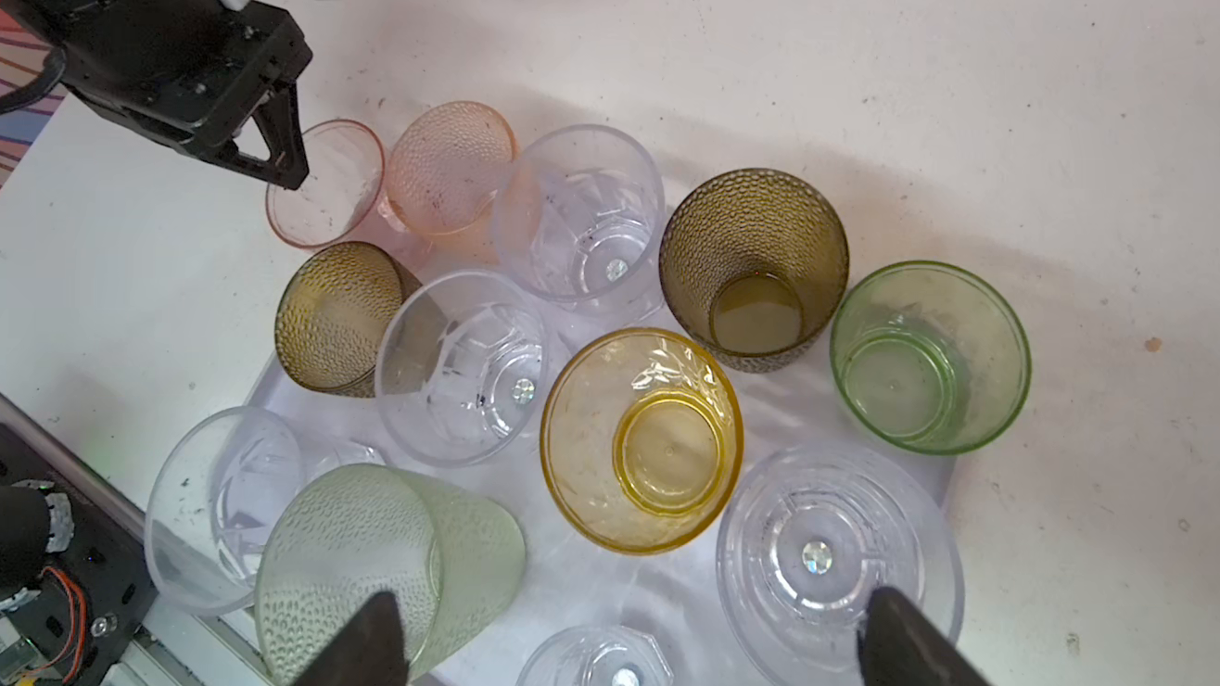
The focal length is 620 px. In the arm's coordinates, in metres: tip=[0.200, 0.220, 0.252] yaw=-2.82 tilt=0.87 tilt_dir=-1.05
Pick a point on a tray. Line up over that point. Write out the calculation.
Tray: pixel (588, 585)
Where the gripper would land: (724, 560)
Gap right in the picture ≈ -0.071 m
Gap up in the picture ≈ -0.011 m
Picture right, in the arm's axes = (cos(yaw), sin(yaw)) = (cos(-2.82), sin(-2.82)) = (-0.949, -0.316)
Picture up, in the arm's axes = (-sin(yaw), cos(yaw)) = (0.316, -0.949)
Move = gap right × picture right + gap up × picture up = -0.071 × (-0.949, -0.316) + (-0.011) × (0.316, -0.949) = (0.064, 0.033) m
New position = tip + move = (0.200, 0.220) + (0.064, 0.033) = (0.264, 0.253) m
Length of the move = √(0.064² + 0.033²) = 0.072 m
Lined up already (within 0.02 m)? 0.072 ≥ 0.02, so no
